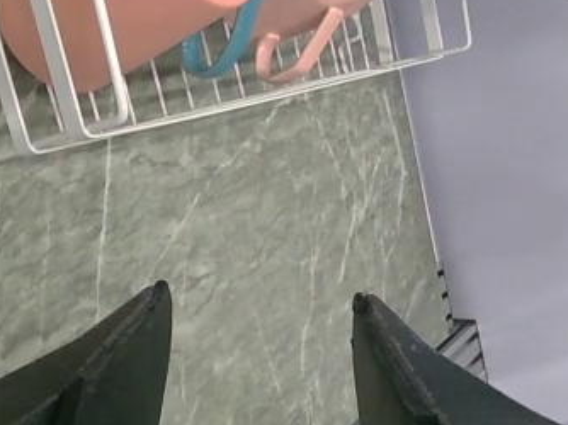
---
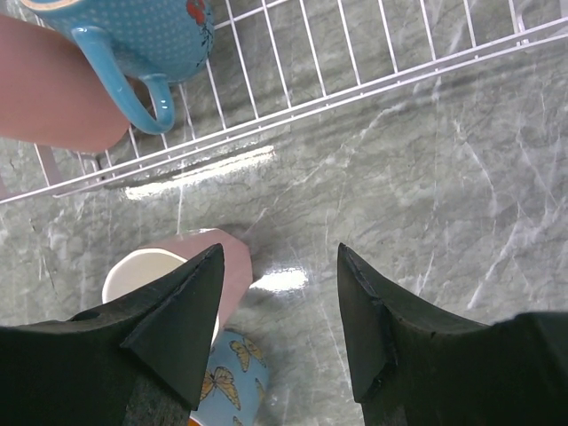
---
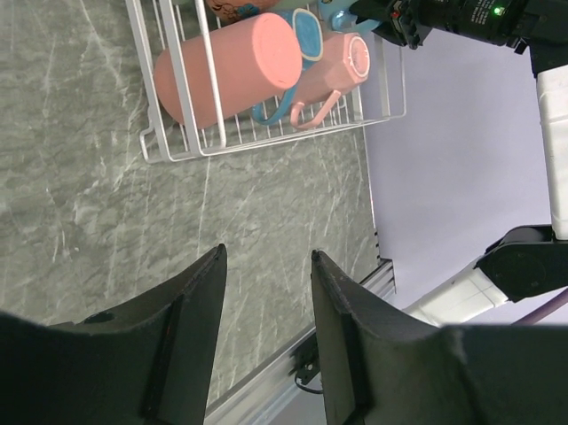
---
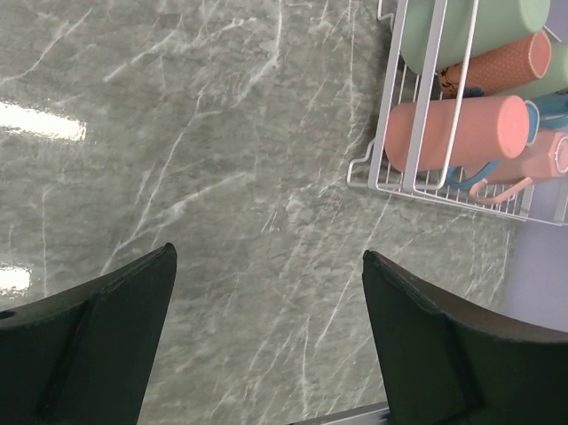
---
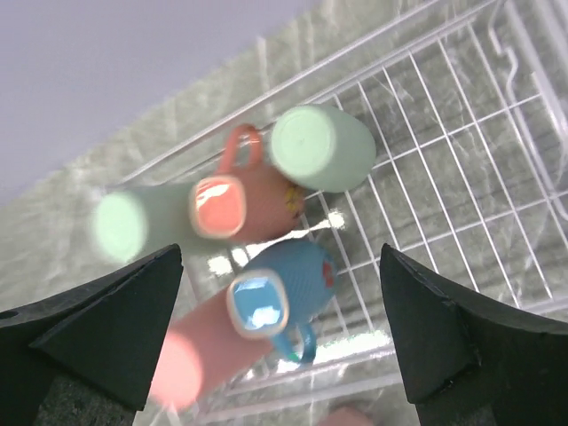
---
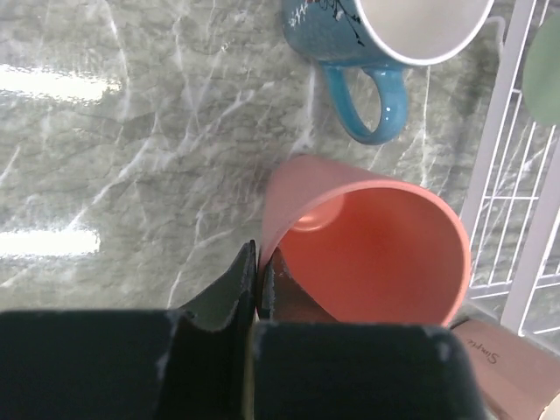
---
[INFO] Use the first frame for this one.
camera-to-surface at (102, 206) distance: 45.4 cm
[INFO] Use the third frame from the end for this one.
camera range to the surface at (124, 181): 31.8 cm
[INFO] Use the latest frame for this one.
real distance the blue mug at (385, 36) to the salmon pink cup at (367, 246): 11.3 cm
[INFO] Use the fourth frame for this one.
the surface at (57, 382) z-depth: 7.3 cm
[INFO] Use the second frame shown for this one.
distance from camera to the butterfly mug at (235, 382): 27.6 cm
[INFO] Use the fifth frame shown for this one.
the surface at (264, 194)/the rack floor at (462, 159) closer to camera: the surface at (264, 194)
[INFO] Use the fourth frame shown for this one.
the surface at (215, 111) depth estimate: 35.5 cm
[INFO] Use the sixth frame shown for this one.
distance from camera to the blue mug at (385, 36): 14.9 cm
